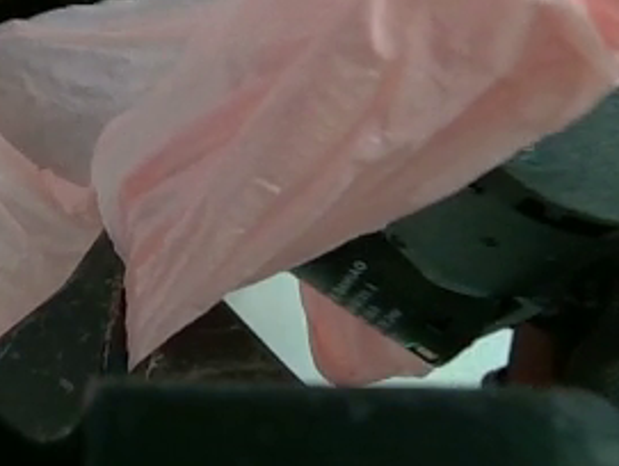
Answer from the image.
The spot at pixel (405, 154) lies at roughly 89 millimetres from the camera.
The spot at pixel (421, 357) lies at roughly 222 millimetres from the camera.
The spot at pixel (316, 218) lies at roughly 94 millimetres from the camera.
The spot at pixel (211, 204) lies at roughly 99 millimetres from the camera.
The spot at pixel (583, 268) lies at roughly 172 millimetres from the camera.
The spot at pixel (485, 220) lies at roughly 157 millimetres from the camera.
